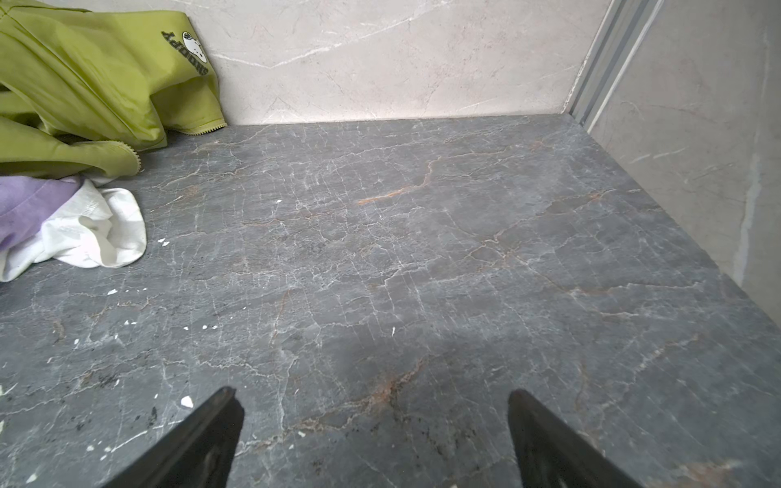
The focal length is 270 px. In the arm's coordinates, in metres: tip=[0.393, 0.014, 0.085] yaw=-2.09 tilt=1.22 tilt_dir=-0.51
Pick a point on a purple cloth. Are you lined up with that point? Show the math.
Purple cloth: at (50, 192)
Spot straight below the gripper: (375, 444)
Error right in the image ≈ -0.294 m
Error up in the image ≈ 0.181 m
Image right, in the arm's axes = (cos(yaw), sin(yaw)) = (cos(-2.09), sin(-2.09)) = (-0.496, -0.868)
Image up, in the arm's axes = (-sin(yaw), cos(yaw)) = (0.868, -0.496)
Move = error right * image right + error up * image up = -0.294 * (-0.496, -0.868) + 0.181 * (0.868, -0.496) = (0.303, 0.165) m
Target = tip + move = (0.393, 0.014) + (0.303, 0.165) = (0.696, 0.179) m
Length of the move = sqrt(0.303^2 + 0.165^2) = 0.345 m
Lined up (within 0.02 m)? 0.345 >= 0.02, so no
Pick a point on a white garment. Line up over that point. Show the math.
White garment: at (93, 232)
Spot straight below the gripper: (375, 444)
Error right in the image ≈ -0.226 m
Error up in the image ≈ 0.134 m
Image right, in the arm's axes = (cos(yaw), sin(yaw)) = (cos(-2.09), sin(-2.09)) = (-0.496, -0.868)
Image up, in the arm's axes = (-sin(yaw), cos(yaw)) = (0.868, -0.496)
Move = error right * image right + error up * image up = -0.226 * (-0.496, -0.868) + 0.134 * (0.868, -0.496) = (0.228, 0.130) m
Target = tip + move = (0.393, 0.014) + (0.228, 0.130) = (0.621, 0.144) m
Length of the move = sqrt(0.228^2 + 0.130^2) = 0.262 m
Lined up to begin with (within 0.02 m)? 0.262 >= 0.02, so no
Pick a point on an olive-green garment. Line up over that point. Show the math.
Olive-green garment: at (104, 78)
Spot straight below the gripper: (375, 444)
Error right in the image ≈ -0.271 m
Error up in the image ≈ 0.284 m
Image right, in the arm's axes = (cos(yaw), sin(yaw)) = (cos(-2.09), sin(-2.09)) = (-0.496, -0.868)
Image up, in the arm's axes = (-sin(yaw), cos(yaw)) = (0.868, -0.496)
Move = error right * image right + error up * image up = -0.271 * (-0.496, -0.868) + 0.284 * (0.868, -0.496) = (0.381, 0.094) m
Target = tip + move = (0.393, 0.014) + (0.381, 0.094) = (0.774, 0.108) m
Length of the move = sqrt(0.381^2 + 0.094^2) = 0.392 m
Lined up to begin with (within 0.02 m)? 0.392 >= 0.02, so no
